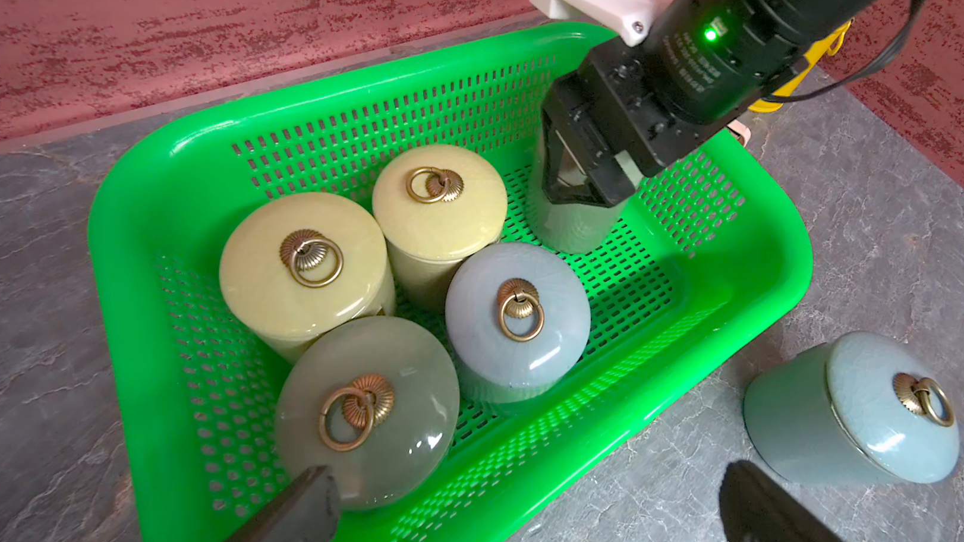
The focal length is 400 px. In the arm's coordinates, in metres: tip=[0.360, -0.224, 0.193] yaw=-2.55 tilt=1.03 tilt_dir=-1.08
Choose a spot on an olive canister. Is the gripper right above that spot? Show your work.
Olive canister: at (366, 413)
Spot straight below the gripper: (495, 498)
Offset right in the picture ≈ -0.057 m
Offset up in the picture ≈ 0.030 m
Picture right, in the arm's axes = (cos(yaw), sin(yaw)) = (cos(-2.55), sin(-2.55)) = (-0.830, -0.558)
Picture up, in the arm's axes = (-sin(yaw), cos(yaw)) = (0.558, -0.830)
Move = offset right × picture right + offset up × picture up = -0.057 × (-0.830, -0.558) + 0.030 × (0.558, -0.830) = (0.064, 0.007) m
Target = tip + move = (0.360, -0.224) + (0.064, 0.007) = (0.424, -0.217) m
Distance to move = √(0.064² + 0.007²) = 0.064 m
Lined up (within 0.02 m)? 0.064 ≥ 0.02, so no
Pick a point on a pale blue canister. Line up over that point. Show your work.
Pale blue canister: at (519, 327)
Spot straight below the gripper: (495, 498)
Offset right in the picture ≈ 0.010 m
Offset up in the picture ≈ 0.074 m
Picture right, in the arm's axes = (cos(yaw), sin(yaw)) = (cos(-2.55), sin(-2.55)) = (-0.830, -0.558)
Picture up, in the arm's axes = (-sin(yaw), cos(yaw)) = (0.558, -0.830)
Move = offset right × picture right + offset up × picture up = 0.010 × (-0.830, -0.558) + 0.074 × (0.558, -0.830) = (0.033, -0.067) m
Target = tip + move = (0.360, -0.224) + (0.033, -0.067) = (0.393, -0.291) m
Distance to move = √(0.033² + (-0.067)²) = 0.075 m
Lined up to begin with (within 0.02 m)? 0.075 ≥ 0.02, so no
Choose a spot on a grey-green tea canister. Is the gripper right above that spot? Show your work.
Grey-green tea canister: at (571, 229)
Spot straight below the gripper: (495, 498)
Offset right in the picture ≈ 0.058 m
Offset up in the picture ≈ 0.176 m
Picture right, in the arm's axes = (cos(yaw), sin(yaw)) = (cos(-2.55), sin(-2.55)) = (-0.830, -0.558)
Picture up, in the arm's axes = (-sin(yaw), cos(yaw)) = (0.558, -0.830)
Move = offset right × picture right + offset up × picture up = 0.058 × (-0.830, -0.558) + 0.176 × (0.558, -0.830) = (0.050, -0.178) m
Target = tip + move = (0.360, -0.224) + (0.050, -0.178) = (0.410, -0.402) m
Distance to move = √(0.050² + (-0.178)²) = 0.185 m
Lined up (within 0.02 m)? 0.185 ≥ 0.02, so no
